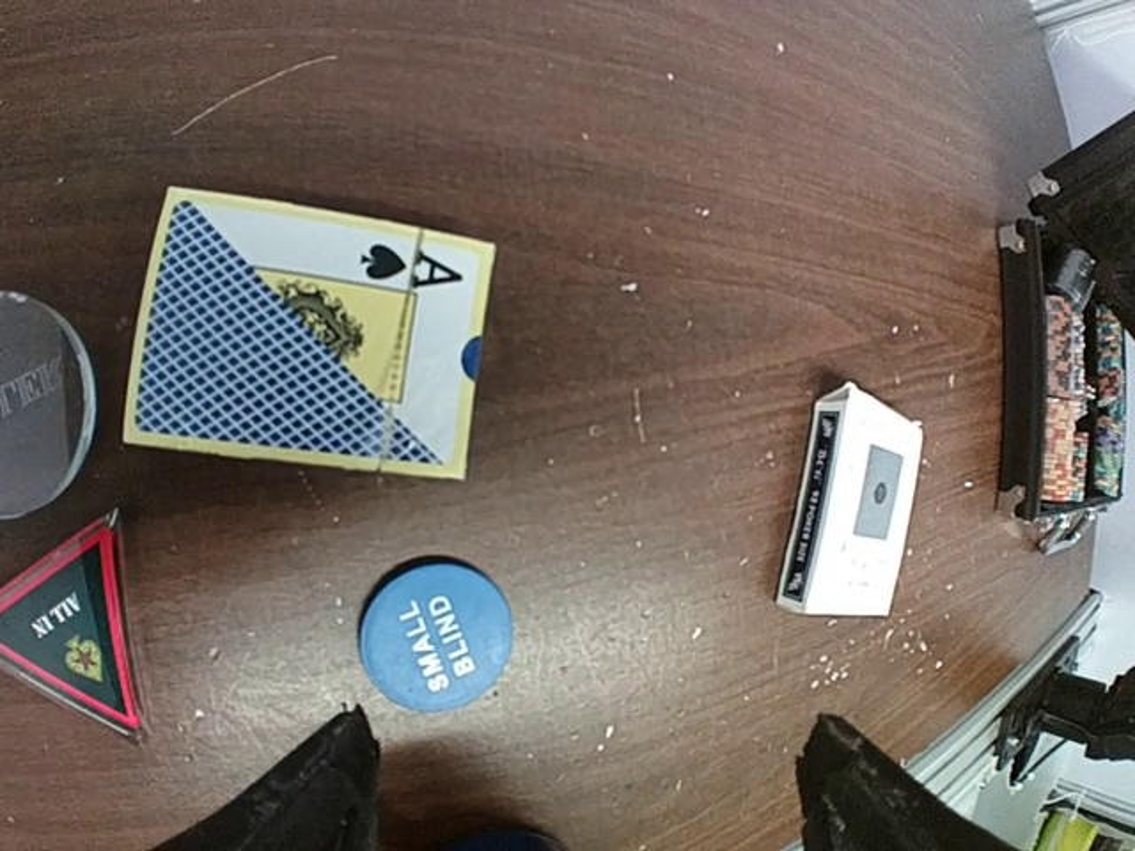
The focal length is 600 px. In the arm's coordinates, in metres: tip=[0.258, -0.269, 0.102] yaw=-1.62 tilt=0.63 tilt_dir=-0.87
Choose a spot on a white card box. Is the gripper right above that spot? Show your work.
White card box: pixel (845, 550)
Spot straight below the gripper: (447, 614)
Error right in the image ≈ 0.160 m
Error up in the image ≈ 0.007 m
Image right, in the arm's axes = (cos(yaw), sin(yaw)) = (cos(-1.62), sin(-1.62)) = (-0.049, -0.999)
Image up, in the arm's axes = (-sin(yaw), cos(yaw)) = (0.999, -0.049)
Move = error right × image right + error up × image up = 0.160 × (-0.049, -0.999) + 0.007 × (0.999, -0.049) = (-0.001, -0.160) m
New position = tip + move = (0.258, -0.269) + (-0.001, -0.160) = (0.257, -0.429) m
Length of the move = √((-0.001)² + (-0.160)²) = 0.160 m
Lined up (within 0.02 m)? 0.160 ≥ 0.02, so no
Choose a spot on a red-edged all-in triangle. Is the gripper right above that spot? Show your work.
Red-edged all-in triangle: pixel (84, 678)
Spot straight below the gripper: (447, 614)
Error right in the image ≈ -0.114 m
Error up in the image ≈ -0.015 m
Image right, in the arm's axes = (cos(yaw), sin(yaw)) = (cos(-1.62), sin(-1.62)) = (-0.049, -0.999)
Image up, in the arm's axes = (-sin(yaw), cos(yaw)) = (0.999, -0.049)
Move = error right × image right + error up × image up = -0.114 × (-0.049, -0.999) + (-0.015) × (0.999, -0.049) = (-0.009, 0.115) m
New position = tip + move = (0.258, -0.269) + (-0.009, 0.115) = (0.249, -0.154) m
Length of the move = √((-0.009)² + 0.115²) = 0.115 m
Lined up (within 0.02 m)? 0.115 ≥ 0.02, so no
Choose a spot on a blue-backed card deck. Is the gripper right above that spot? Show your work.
Blue-backed card deck: pixel (305, 335)
Spot straight below the gripper: (447, 614)
Error right in the image ≈ -0.042 m
Error up in the image ≈ 0.079 m
Image right, in the arm's axes = (cos(yaw), sin(yaw)) = (cos(-1.62), sin(-1.62)) = (-0.049, -0.999)
Image up, in the arm's axes = (-sin(yaw), cos(yaw)) = (0.999, -0.049)
Move = error right × image right + error up × image up = -0.042 × (-0.049, -0.999) + 0.079 × (0.999, -0.049) = (0.081, 0.038) m
New position = tip + move = (0.258, -0.269) + (0.081, 0.038) = (0.339, -0.231) m
Length of the move = √(0.081² + 0.038²) = 0.089 m
Lined up (within 0.02 m)? 0.089 ≥ 0.02, so no
